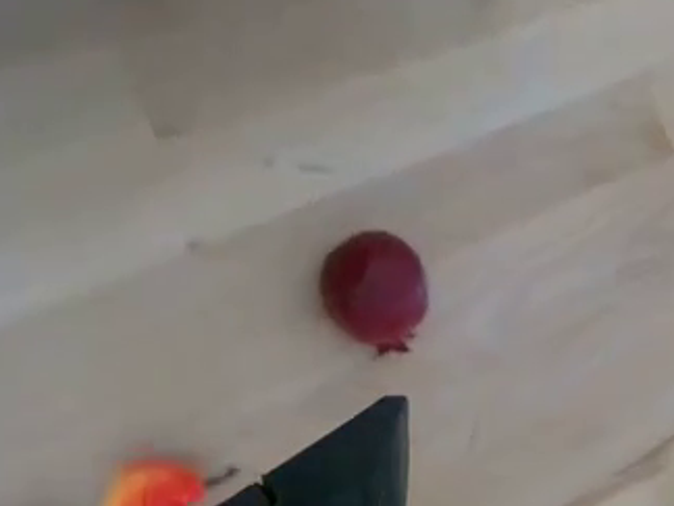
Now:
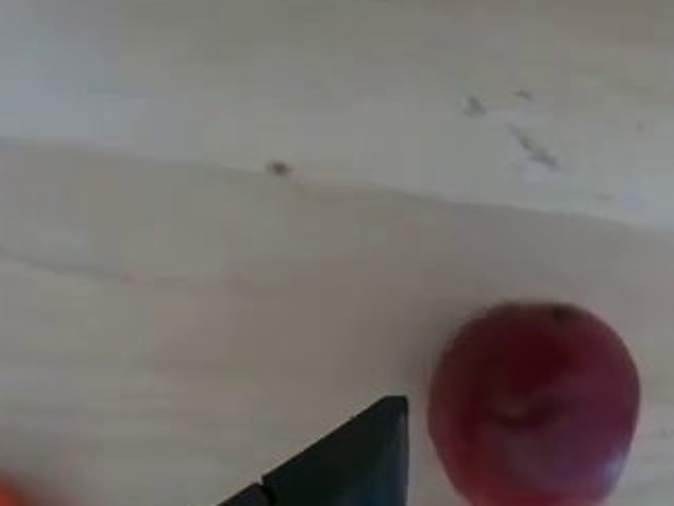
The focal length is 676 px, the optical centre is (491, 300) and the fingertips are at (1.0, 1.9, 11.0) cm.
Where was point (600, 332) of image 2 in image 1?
[376, 236]
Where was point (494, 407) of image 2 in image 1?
[350, 293]
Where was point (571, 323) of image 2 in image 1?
[364, 239]
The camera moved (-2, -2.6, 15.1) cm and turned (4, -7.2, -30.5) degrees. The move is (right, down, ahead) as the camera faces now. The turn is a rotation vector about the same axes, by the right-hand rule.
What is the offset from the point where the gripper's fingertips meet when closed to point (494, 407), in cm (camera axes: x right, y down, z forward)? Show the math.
Same point in image 1: (350, 293)
Lens distortion: small
With the camera's turn undone = (350, 293) rotated by (-4, 7.2, 30.5) degrees = (443, 290)
Disparity in y = 290 - 407 = -117 px
Pixels from centre = 290 - 300 = -10 px
Depth = (focal length × move down - pixels from centre × move ahead) / disparity = (676 × (-2.6) - (-10) × 15.1) / (-117) = (-1757.6 - (-151)) / (-117) = -1606.6 / (-117) = 13.7 cm
Right of the camera = (x - centre x) × depth / focal length = (494 - 491) × 13.7 / 676 = 0.1 cm
Down from the camera = (y - centre y) × depth / focal length = (407 - 300) × 13.7 / 676 = 2.2 cm
From the fingertips = (right, down, depth) - fingertips = (0.1, 2.2, 13.7) - (1.0, 1.9, 11.0) = (-0.9, 0.3, 2.7) cm
If I closed now, would that point be between the fingertips? no
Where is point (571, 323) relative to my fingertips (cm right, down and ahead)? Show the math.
Same point in image 1: (364, 239)
Lens distortion: small
With the camera's turn undone = (364, 239) rotated by (-4, 7.2, 30.5) degrees = (482, 252)
Disparity in x = 482 - 571 = -89 px
Pixels from centre = 482 - 491 = -9 px
Depth = (focal length × move right - pixels from centre × move ahead) / disparity = (676 × (-2) - (-9) × 15.1) / (-89) = (-1352 - (-135.9)) / (-89) = -1216.1 / (-89) = 13.7 cm
Right of the camera = (x - centre x) × depth / focal length = (571 - 491) × 13.7 / 676 = 1.6 cm
Down from the camera = (y - centre y) × depth / focal length = (323 - 300) × 13.7 / 676 = 0.5 cm
From the fingertips = (right, down, depth) - fingertips = (1.6, 0.5, 13.7) - (1.0, 1.9, 11.0) = (0.6, -1.4, 2.7) cm
If I closed now, would that point be between the fingertips? no
